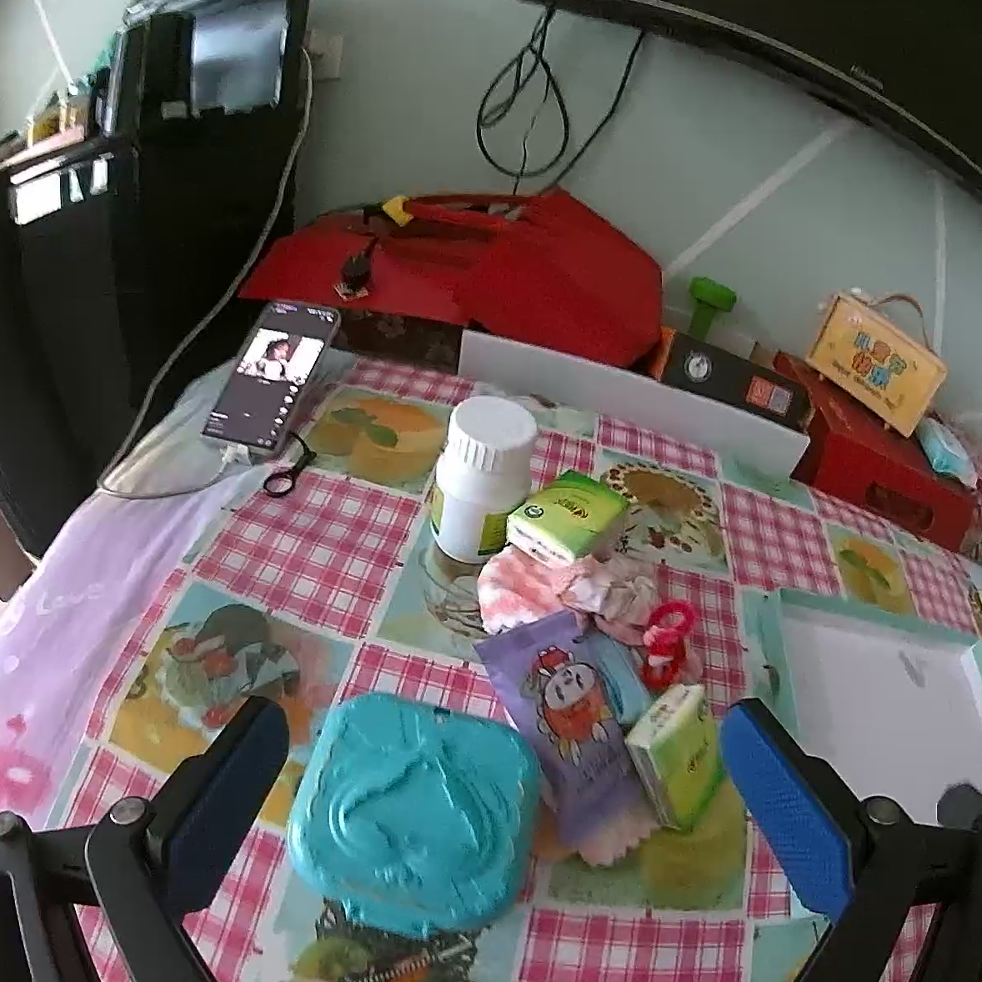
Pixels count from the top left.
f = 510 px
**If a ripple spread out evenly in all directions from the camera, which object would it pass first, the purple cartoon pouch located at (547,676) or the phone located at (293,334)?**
The purple cartoon pouch

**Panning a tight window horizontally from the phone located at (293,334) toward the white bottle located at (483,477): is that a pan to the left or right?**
Right

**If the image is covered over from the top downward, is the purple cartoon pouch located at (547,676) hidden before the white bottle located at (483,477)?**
No

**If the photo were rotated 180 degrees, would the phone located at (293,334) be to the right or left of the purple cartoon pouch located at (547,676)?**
Right

